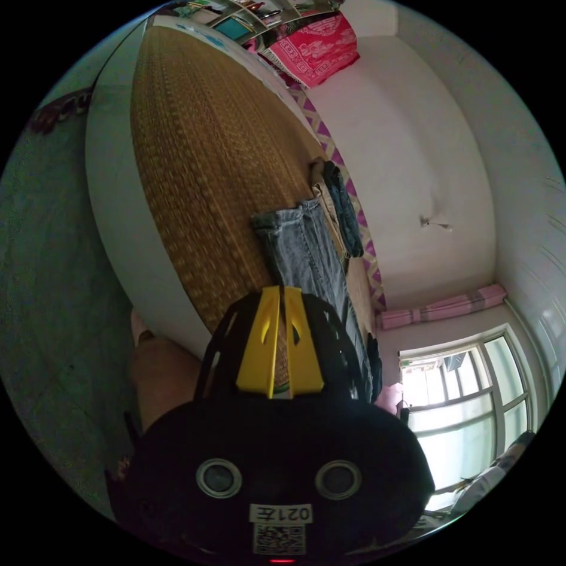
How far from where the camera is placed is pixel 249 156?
28.0cm

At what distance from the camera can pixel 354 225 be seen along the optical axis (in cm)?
76.4

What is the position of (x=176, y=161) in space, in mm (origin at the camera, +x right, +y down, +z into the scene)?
(-133, -150, 153)

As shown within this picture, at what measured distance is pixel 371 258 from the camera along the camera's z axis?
7.802ft

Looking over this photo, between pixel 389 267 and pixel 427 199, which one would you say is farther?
pixel 389 267

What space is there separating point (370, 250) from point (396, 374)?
5.842ft

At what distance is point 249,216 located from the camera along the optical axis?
0.248 meters

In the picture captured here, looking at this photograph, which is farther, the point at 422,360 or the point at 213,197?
the point at 422,360

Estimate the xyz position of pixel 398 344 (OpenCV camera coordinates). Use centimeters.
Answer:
(166.5, 87.7, 199.3)

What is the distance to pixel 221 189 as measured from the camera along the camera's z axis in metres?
0.205

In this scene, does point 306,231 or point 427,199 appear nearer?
point 306,231

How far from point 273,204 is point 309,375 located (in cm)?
32.1

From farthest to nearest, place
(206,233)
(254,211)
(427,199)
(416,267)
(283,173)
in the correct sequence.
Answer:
(416,267), (427,199), (283,173), (254,211), (206,233)

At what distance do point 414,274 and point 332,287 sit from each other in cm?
255.7

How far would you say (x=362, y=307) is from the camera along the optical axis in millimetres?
1239

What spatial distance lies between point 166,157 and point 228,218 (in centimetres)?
11.7

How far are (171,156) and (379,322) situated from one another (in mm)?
2972

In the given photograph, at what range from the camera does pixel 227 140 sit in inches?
8.94

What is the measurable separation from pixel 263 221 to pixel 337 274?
46.0 cm

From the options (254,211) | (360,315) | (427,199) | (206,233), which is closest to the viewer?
(206,233)

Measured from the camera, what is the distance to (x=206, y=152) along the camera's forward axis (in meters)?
0.188

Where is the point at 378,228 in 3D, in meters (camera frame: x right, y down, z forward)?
(1.369, -0.786, 2.135)

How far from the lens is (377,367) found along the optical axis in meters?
1.037
